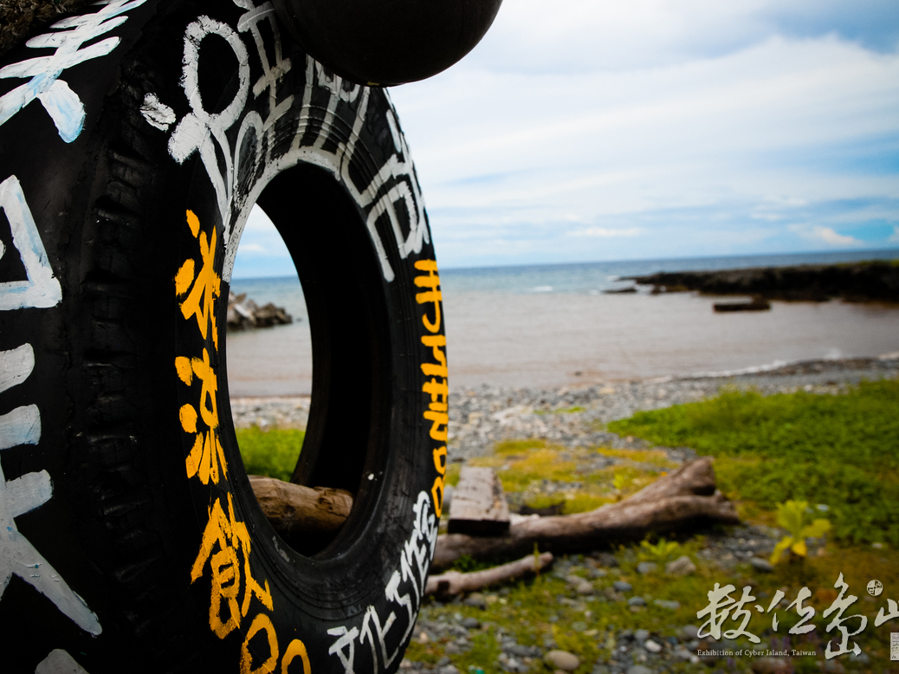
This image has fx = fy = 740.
[request] How much is the distance from the tire hole at x=320, y=361 to point x=497, y=524?
[A] 28 cm
[B] 17 cm
[C] 48 cm
[reply] C
[request] Does the tire hole fall at a range of less than 70 cm from the camera?
[A] Yes
[B] No
[reply] B
[request] How far does point x=497, y=524 lie from the point of view of this shot?
[A] 251 cm
[B] 118 cm
[C] 26 cm
[D] 55 cm
[reply] B
